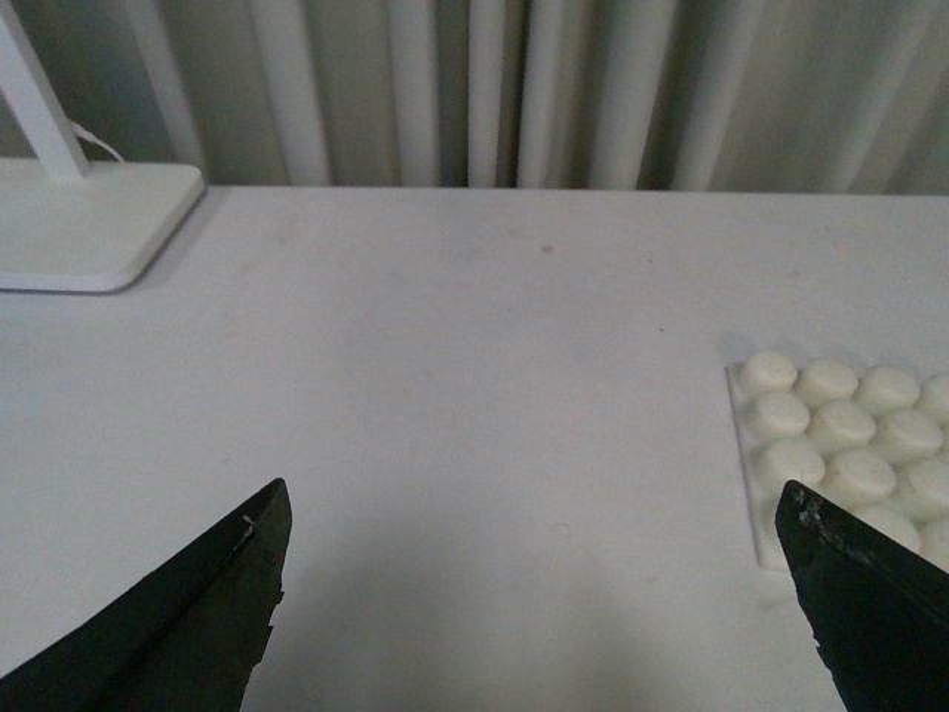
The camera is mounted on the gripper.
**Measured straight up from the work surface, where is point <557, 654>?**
0.0 inches

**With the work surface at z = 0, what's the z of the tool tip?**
6.6 inches

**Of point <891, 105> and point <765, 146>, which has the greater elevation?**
point <891, 105>

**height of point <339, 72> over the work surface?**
3.1 inches

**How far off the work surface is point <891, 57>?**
4.3 inches

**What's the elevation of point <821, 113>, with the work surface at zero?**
2.1 inches

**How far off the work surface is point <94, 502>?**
0.0 inches

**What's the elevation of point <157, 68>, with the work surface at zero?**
3.4 inches

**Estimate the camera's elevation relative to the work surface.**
10.0 inches

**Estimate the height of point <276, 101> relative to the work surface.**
2.2 inches

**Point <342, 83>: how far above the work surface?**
2.7 inches

